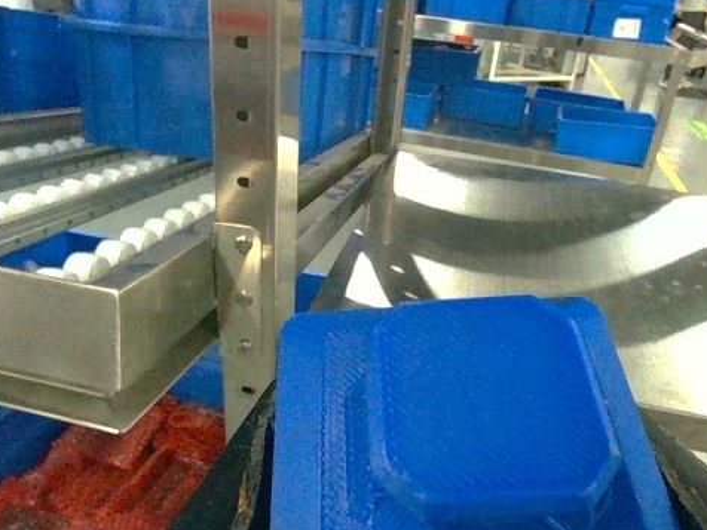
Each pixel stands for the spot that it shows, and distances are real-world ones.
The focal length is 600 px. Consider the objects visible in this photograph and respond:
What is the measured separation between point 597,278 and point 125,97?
66.5cm

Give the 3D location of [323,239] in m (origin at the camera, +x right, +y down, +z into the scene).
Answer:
(-0.033, -0.028, 0.668)

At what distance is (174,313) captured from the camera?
1.407ft

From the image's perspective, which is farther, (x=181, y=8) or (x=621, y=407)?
(x=181, y=8)

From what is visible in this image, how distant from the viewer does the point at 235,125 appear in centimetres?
42.9

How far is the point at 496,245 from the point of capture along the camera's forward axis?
2.542 ft

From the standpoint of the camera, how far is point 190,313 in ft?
1.498

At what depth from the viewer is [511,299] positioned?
0.077 meters

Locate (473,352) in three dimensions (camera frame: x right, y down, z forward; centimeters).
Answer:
(1.4, 1.0, 7.1)

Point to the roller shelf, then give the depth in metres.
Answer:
(58,316), 0.367 metres

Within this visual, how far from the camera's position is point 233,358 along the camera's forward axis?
1.711ft

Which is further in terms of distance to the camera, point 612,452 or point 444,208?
point 444,208

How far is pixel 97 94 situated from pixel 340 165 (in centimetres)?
35.1

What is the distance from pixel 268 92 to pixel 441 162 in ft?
2.145

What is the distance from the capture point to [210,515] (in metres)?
0.065

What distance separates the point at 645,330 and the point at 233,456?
2.031 feet

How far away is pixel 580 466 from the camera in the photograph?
0.061 m

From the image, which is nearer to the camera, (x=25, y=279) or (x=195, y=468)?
(x=25, y=279)
